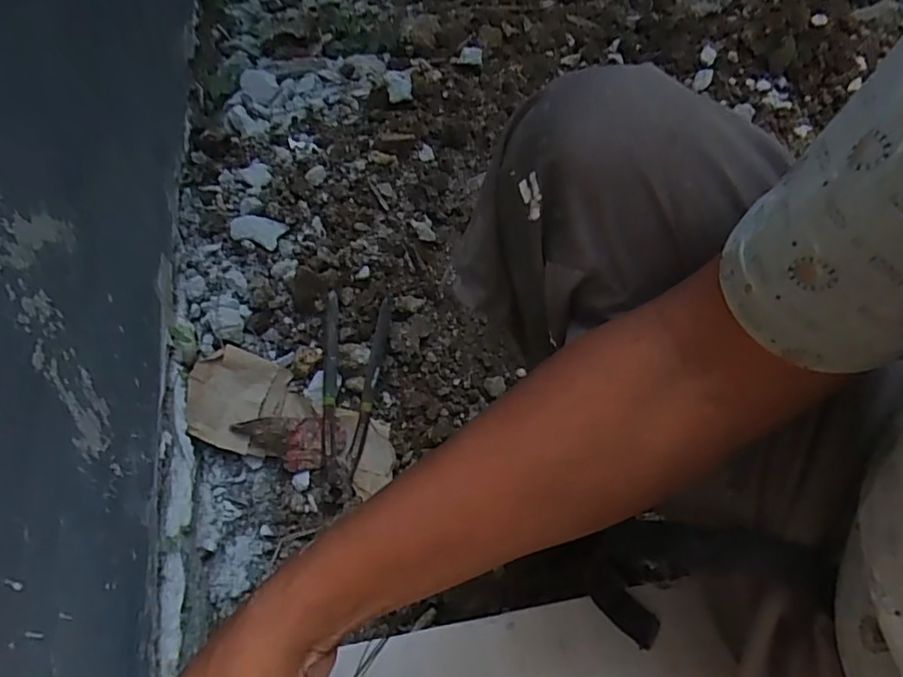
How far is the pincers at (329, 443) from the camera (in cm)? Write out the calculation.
Edges: (336, 308), (322, 500)
Actual span ~ 20.9 cm
Apparent span = sqrt((336 - 322)**2 + (500 - 308)**2) = 193 px
Focal length ~ 600 px
Distance = focal length * actual span / apparent span = 600 * 20.9 / 193 = 65.0 cm
